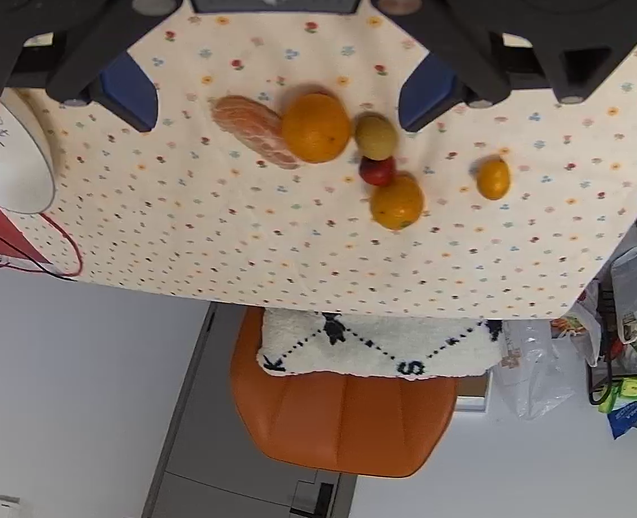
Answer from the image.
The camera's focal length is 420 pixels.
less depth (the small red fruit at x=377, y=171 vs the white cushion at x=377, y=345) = small red fruit
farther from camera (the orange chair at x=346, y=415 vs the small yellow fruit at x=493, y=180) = orange chair
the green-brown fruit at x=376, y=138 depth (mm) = 245
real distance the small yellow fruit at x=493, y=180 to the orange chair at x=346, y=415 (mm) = 729
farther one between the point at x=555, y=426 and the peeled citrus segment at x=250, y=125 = point at x=555, y=426
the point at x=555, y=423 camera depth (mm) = 1530
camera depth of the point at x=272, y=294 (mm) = 496
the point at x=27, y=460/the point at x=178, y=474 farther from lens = point at x=178, y=474
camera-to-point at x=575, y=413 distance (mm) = 1526
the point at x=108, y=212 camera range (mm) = 408
